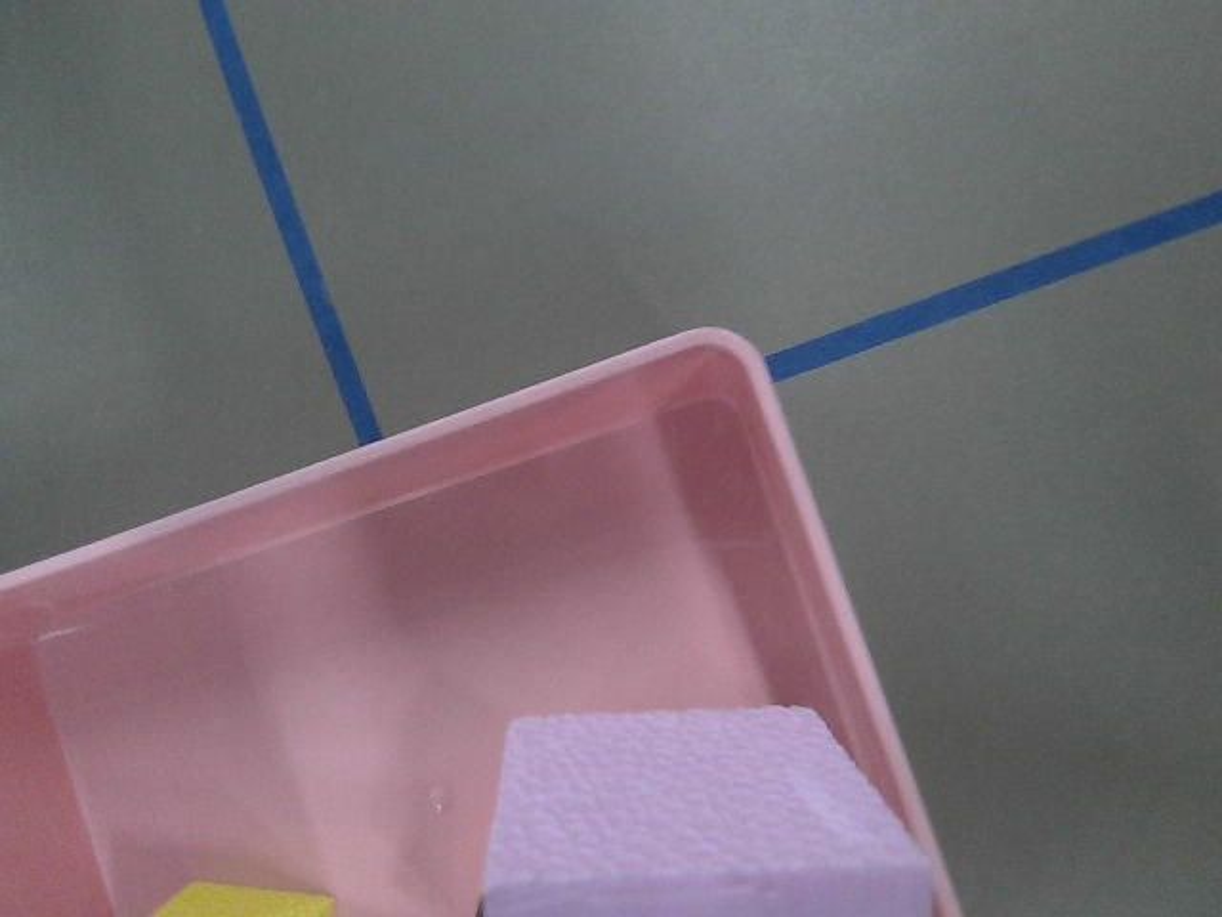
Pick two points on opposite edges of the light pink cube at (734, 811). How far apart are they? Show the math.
Real size ~ 4.2 cm
Edge pixels: (499, 811), (888, 811)
Apparent size = 888 - 499 = 389 px
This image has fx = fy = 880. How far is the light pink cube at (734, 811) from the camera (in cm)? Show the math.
Distance = focal length * real size / apparent size = 880 * 4.2 / 389 = 9.5 cm
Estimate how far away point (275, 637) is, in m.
0.341
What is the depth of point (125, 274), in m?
0.350
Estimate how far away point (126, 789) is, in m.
0.354
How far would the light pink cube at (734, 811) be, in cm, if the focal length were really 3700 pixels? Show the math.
Distance = focal length * real size / apparent size = 3700 * 4.2 / 389 = 39.9 cm
